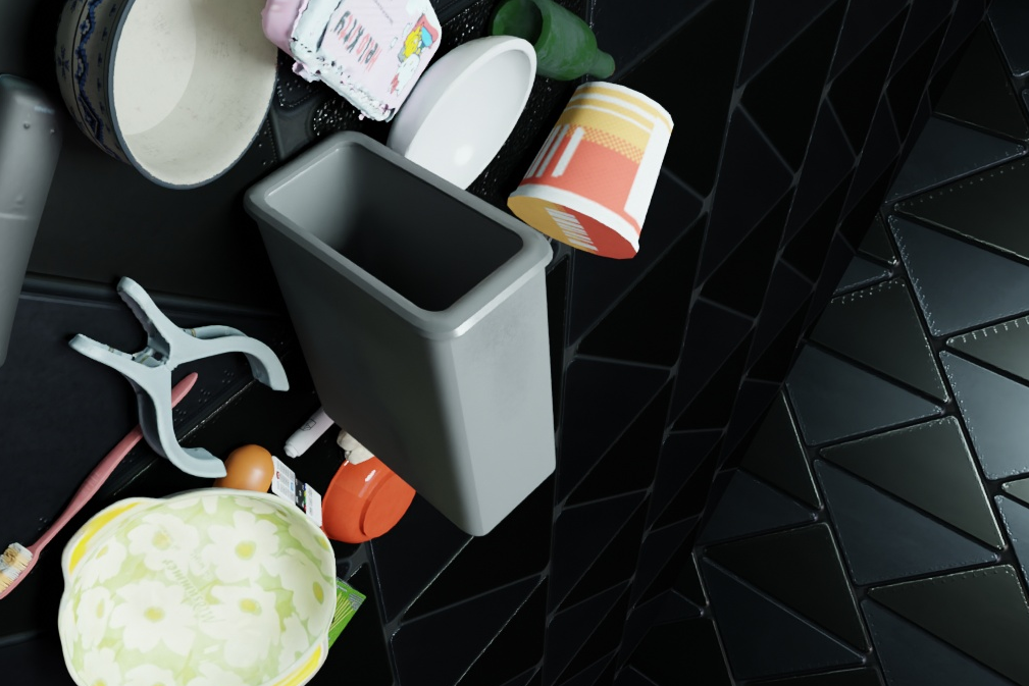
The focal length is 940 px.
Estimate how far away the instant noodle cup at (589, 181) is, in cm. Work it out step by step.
Endpoints: (633, 90), (565, 244)
True span ≈ 15.3 cm
Span in the image = sqrt((633 - 565)^2 + (244 - 90)^2) = 168 px
Depth = focal length * true span / span in the image = 940 * 15.3 / 168 = 85.6 cm
